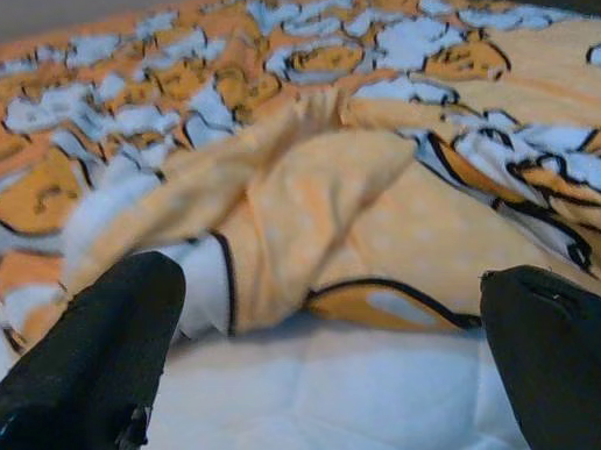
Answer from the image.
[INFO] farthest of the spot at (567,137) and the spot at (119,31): the spot at (119,31)
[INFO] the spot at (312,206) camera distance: 32.4 cm
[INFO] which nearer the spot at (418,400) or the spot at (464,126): the spot at (418,400)
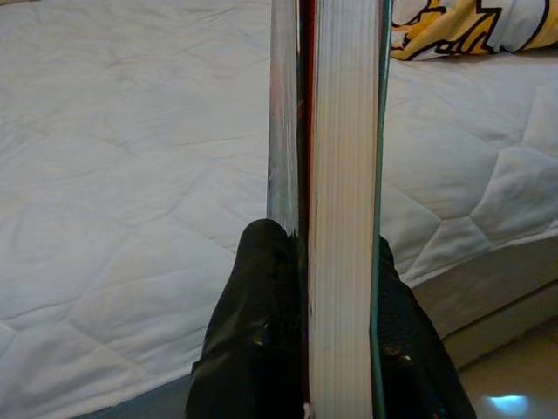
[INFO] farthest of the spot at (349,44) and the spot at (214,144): the spot at (214,144)
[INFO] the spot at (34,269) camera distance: 31.2 cm
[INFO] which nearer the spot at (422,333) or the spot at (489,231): the spot at (422,333)
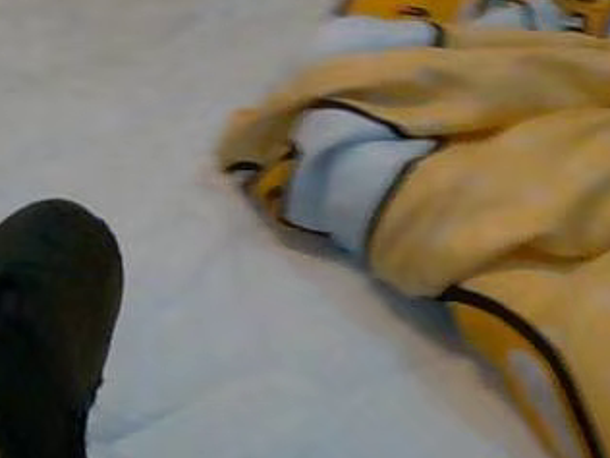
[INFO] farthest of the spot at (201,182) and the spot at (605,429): the spot at (201,182)
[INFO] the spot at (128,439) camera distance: 35.5 cm
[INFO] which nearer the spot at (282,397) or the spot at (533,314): the spot at (533,314)
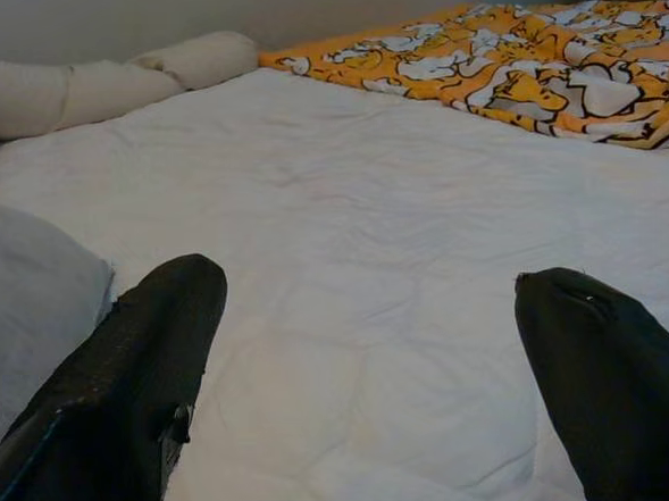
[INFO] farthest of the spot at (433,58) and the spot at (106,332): the spot at (433,58)
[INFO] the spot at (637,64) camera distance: 74.1 cm
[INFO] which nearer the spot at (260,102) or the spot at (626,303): the spot at (626,303)
